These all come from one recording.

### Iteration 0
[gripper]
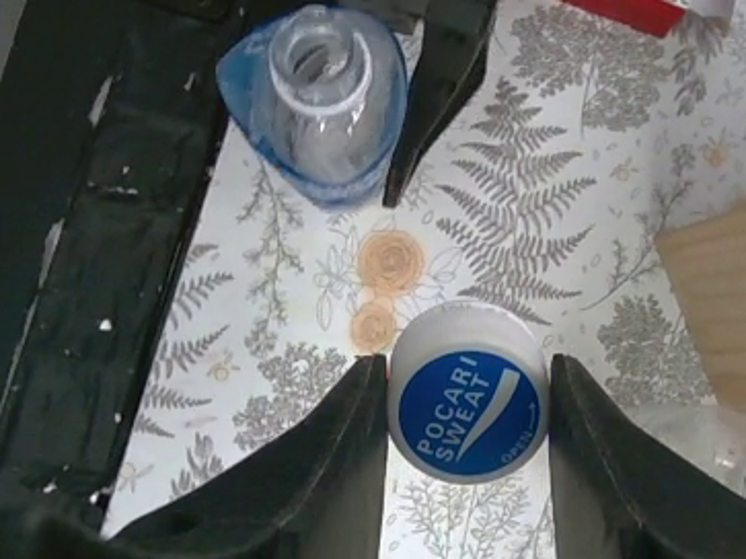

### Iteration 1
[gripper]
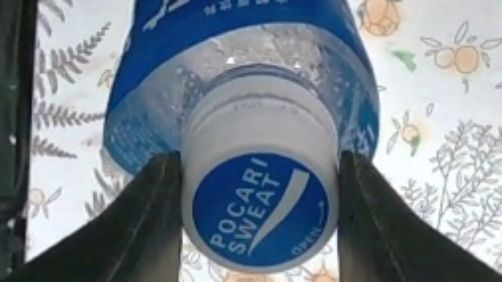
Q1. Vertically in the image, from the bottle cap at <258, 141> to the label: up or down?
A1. Down

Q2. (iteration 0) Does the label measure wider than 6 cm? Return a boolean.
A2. False

